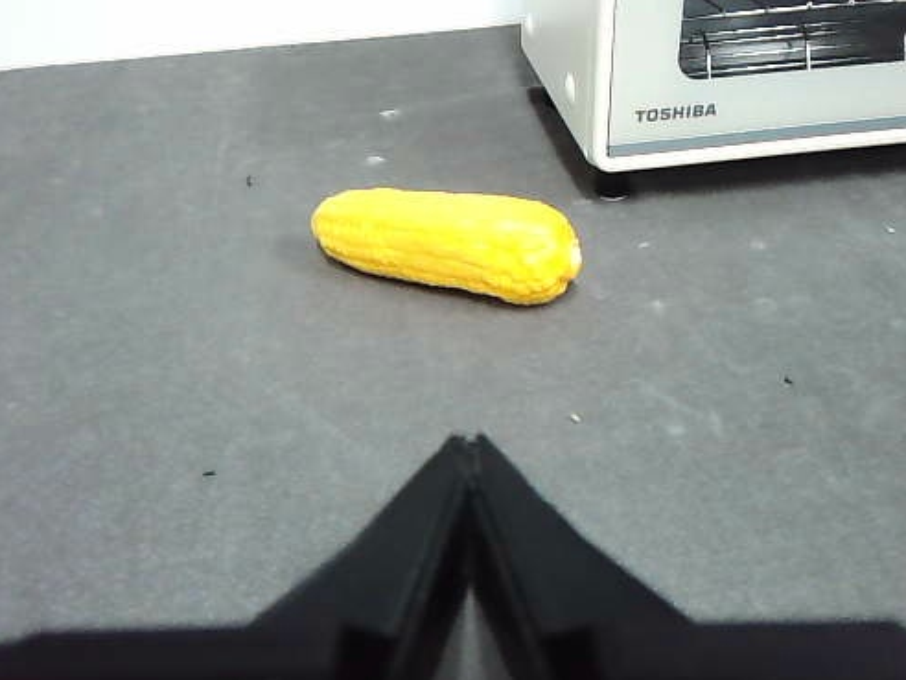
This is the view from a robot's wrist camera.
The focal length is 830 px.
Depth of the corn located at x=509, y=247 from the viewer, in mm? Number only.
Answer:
351
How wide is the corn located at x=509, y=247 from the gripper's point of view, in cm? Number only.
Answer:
4.1
